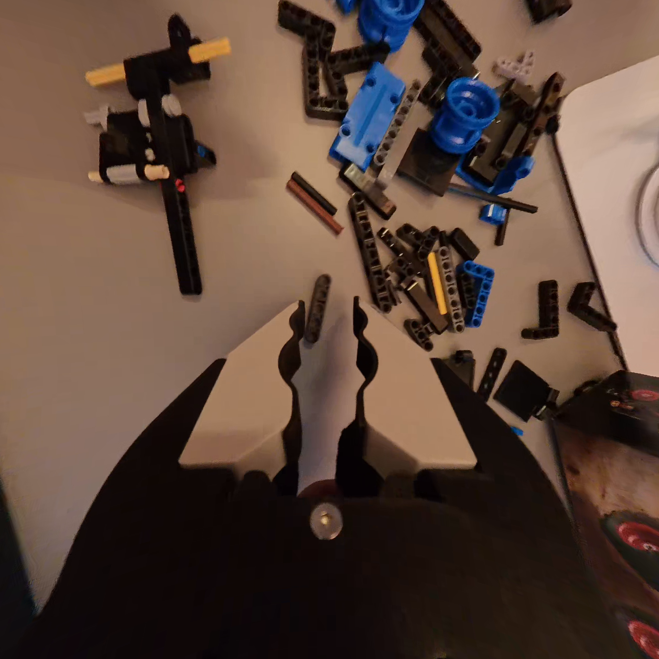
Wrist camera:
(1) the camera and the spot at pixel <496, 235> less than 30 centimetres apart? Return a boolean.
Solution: true
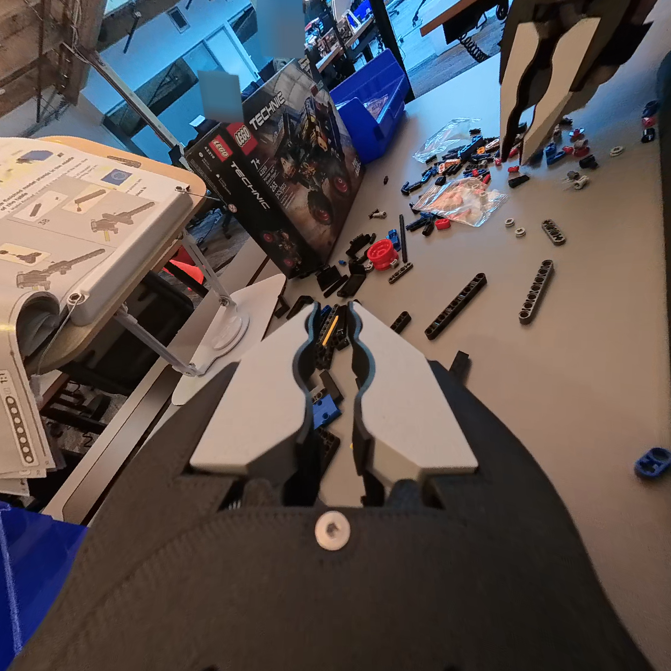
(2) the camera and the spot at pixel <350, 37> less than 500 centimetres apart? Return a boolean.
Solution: true
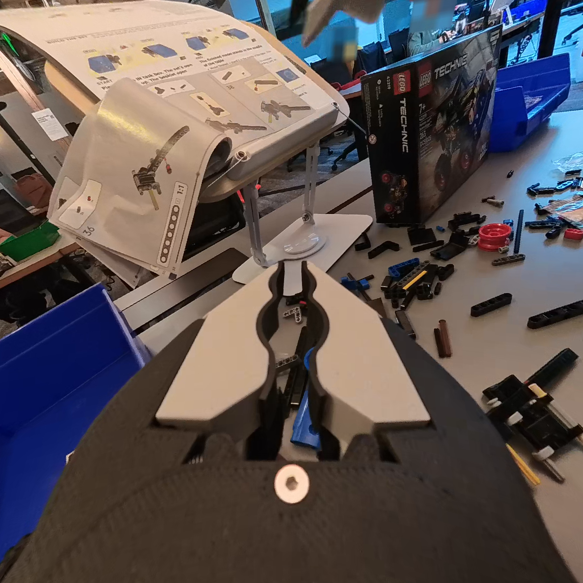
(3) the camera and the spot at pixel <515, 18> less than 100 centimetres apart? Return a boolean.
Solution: false
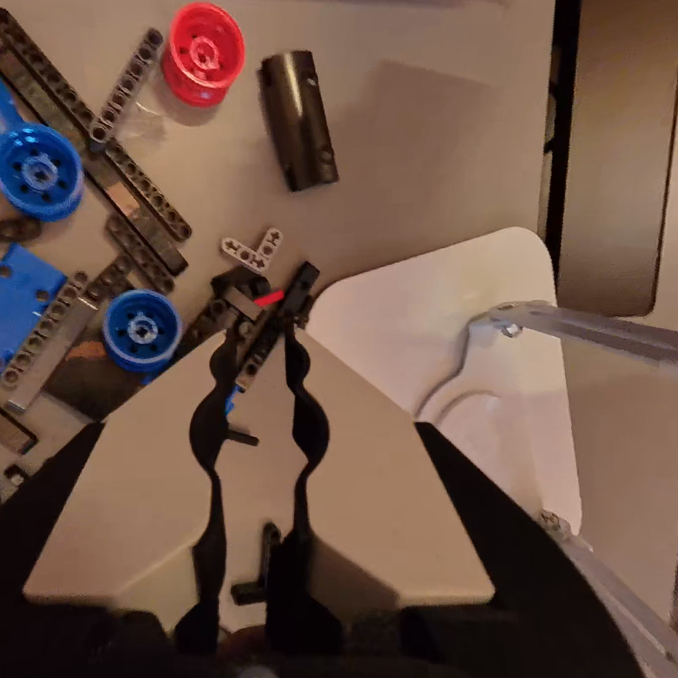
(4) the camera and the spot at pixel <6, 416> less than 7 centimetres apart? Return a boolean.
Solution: false
